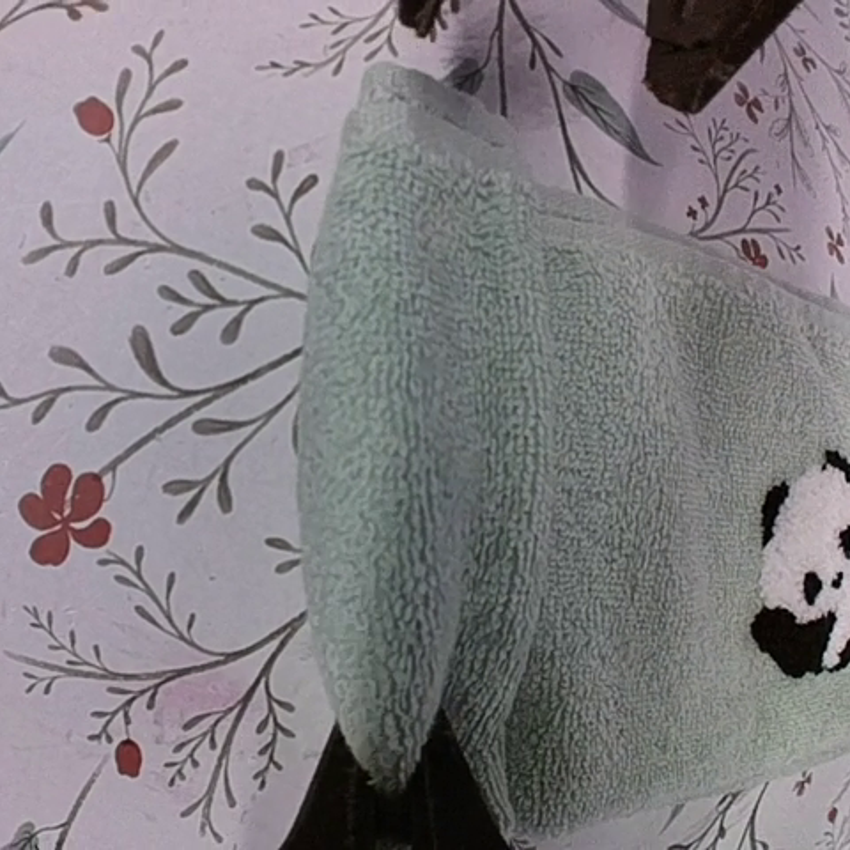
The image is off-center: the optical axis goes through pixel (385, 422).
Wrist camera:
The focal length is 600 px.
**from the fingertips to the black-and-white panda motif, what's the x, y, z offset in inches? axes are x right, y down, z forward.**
4.3, -0.6, 1.2

